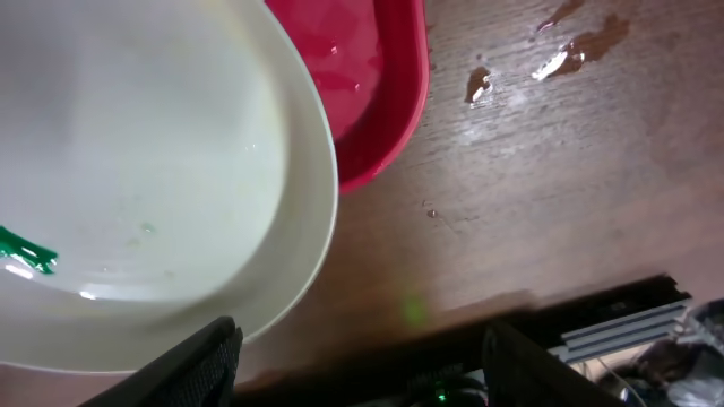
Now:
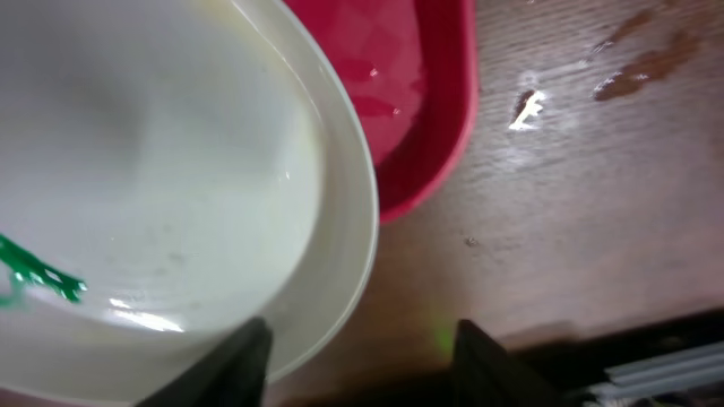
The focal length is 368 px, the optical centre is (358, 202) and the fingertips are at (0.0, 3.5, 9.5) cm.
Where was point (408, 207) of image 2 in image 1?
[370, 178]
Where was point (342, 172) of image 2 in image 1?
[305, 142]
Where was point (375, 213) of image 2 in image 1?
[335, 183]
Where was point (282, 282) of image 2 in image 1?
[252, 251]
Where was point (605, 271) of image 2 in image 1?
[557, 241]
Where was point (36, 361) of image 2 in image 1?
[11, 332]
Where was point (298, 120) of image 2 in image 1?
[261, 93]
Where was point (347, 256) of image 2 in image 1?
[311, 222]
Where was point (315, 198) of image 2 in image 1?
[280, 170]
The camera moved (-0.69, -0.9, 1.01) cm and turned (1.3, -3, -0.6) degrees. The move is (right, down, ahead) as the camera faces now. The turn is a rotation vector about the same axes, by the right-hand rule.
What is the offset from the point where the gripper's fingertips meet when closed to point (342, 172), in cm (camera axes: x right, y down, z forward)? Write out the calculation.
In image 1: (305, 142)
Lens distortion: small
Without the rotation = (305, 142) rotated by (-1.3, 3, 0.6) degrees = (325, 150)
Parallax in y = 150 − 172 = -22 px
Pixels from centre = 150 − 202 = -52 px
Depth = (focal length × move down − pixels from centre × move ahead) / parallax = (368 × (-0.9) − (-52) × 1.01) / (-22) = (-331.2 − (-52.52)) / (-22) = -278.68 / (-22) = 12.7 cm
Right of the camera = (x − centre x) × depth / focal length = (342 − 358) × 12.7 / 368 = -0.6 cm
Down from the camera = (y − centre y) × depth / focal length = (172 − 202) × 12.7 / 368 = -1.0 cm
Offset = (right, down, depth) − fingertips = (-0.6, -1.0, 12.7) − (0.0, 3.5, 9.5) = (-0.6, -4.5, 3.2) cm
Would closing now pinch that exact spot? no
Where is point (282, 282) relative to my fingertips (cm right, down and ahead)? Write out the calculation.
In image 1: (252, 251)
Lens distortion: small
Without the rotation = (252, 251) rotated by (-1.3, 3, 0.6) degrees = (272, 258)
Parallax in y = 258 − 282 = -24 px
Pixels from centre = 258 − 202 = 56 px
Depth = (focal length × move down − pixels from centre × move ahead) / parallax = (368 × (-0.9) − 56 × 1.01) / (-24) = (-331.2 − 56.56) / (-24) = -387.76 / (-24) = 16.2 cm
Right of the camera = (x − centre x) × depth / focal length = (282 − 358) × 16.2 / 368 = -3.3 cm
Down from the camera = (y − centre y) × depth / focal length = (282 − 202) × 16.2 / 368 = 3.5 cm
Offset = (right, down, depth) − fingertips = (-3.3, 3.5, 16.2) − (0.0, 3.5, 9.5) = (-3.3, 0.0, 6.7) cm
Would closing now pinch that exact spot? no
